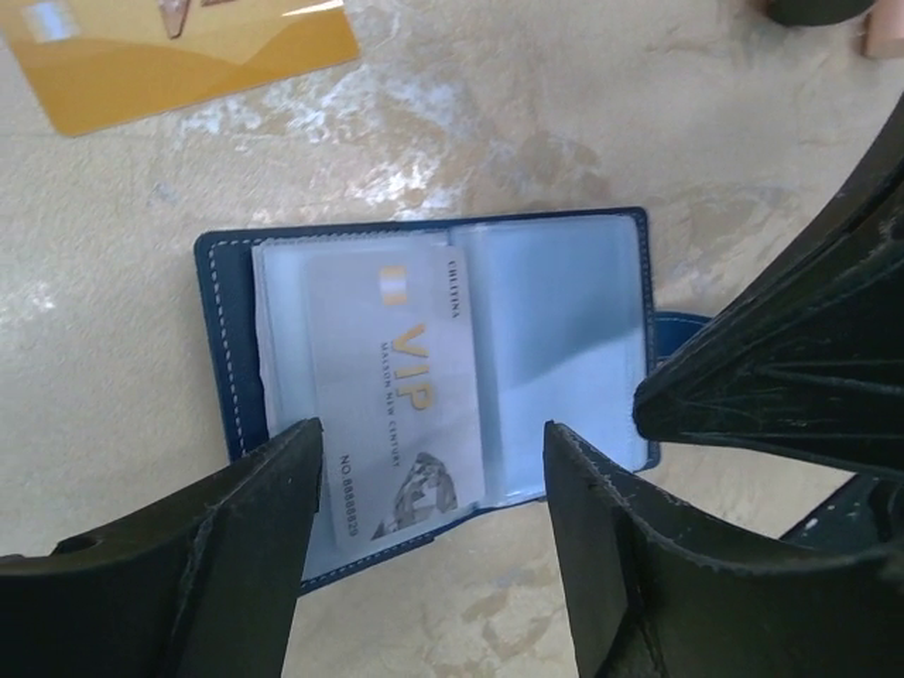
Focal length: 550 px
**In this gripper-camera view, which is farther from the fingertips: the wallet or the silvery grey VIP card at (387, 311)?**
the wallet

**Please determine whether the gold card at (105, 62) exceeds 17 centimetres in straight-line distance from the gripper's fingertips. True or false?**
false

